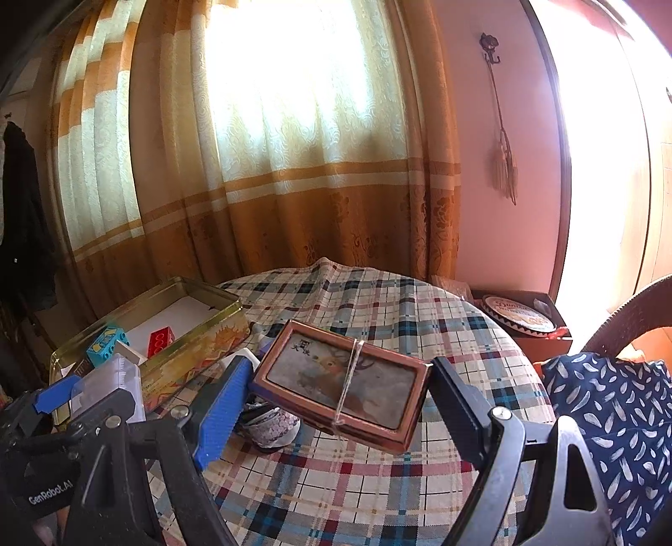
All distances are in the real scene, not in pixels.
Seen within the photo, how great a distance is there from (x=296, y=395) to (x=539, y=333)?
2.246 ft

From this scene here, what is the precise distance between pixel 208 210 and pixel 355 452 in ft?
2.57

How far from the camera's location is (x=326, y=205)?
25.43 inches

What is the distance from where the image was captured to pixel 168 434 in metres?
0.06

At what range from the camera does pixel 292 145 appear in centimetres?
59.8

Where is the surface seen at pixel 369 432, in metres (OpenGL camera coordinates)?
(0.011, -0.054, -0.087)

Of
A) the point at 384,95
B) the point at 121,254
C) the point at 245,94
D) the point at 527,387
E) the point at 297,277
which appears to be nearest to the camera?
the point at 527,387

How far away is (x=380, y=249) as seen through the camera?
711 millimetres

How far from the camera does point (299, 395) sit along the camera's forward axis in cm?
9.9

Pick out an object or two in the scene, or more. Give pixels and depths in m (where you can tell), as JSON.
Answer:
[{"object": "brown framed box", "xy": [339, 379], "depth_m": 0.102}, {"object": "blue feather-print cloth", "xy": [609, 403]}, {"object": "checked tablecloth", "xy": [378, 483], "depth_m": 0.134}]

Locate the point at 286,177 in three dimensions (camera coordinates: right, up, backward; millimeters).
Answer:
(-136, 291, -614)

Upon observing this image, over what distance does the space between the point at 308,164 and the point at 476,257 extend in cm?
59.0

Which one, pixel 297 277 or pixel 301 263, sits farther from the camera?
pixel 301 263

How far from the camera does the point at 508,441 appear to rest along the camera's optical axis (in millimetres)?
52

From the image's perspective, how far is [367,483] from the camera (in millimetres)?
135

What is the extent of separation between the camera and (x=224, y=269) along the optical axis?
78.0cm

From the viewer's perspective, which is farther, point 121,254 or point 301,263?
point 121,254

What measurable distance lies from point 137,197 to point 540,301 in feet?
4.41
